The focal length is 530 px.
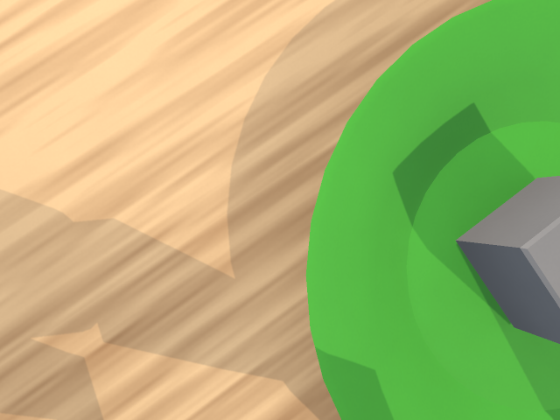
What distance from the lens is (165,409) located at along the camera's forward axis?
16.6 cm

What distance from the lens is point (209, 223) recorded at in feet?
0.55

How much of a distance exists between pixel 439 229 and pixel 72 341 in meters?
0.12

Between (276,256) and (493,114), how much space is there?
0.283ft

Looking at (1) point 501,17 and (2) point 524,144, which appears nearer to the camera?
(1) point 501,17

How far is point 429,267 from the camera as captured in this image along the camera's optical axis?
0.18 metres

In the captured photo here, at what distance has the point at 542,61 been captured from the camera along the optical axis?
174 mm

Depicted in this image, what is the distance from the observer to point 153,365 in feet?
0.54

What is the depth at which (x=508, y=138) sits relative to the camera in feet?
0.60

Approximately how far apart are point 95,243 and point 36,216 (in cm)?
2.0

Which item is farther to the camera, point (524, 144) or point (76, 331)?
point (524, 144)

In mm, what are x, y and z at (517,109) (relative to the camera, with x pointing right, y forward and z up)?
(80, 180, 34)

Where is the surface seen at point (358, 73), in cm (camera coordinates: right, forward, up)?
(2.6, 17.7, 4.5)

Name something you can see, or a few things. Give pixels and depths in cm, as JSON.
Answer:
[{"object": "plate", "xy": [440, 180], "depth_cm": 17.7}]

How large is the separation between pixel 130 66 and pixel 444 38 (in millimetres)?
96

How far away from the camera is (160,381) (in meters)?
0.17

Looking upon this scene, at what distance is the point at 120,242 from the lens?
16.3 centimetres
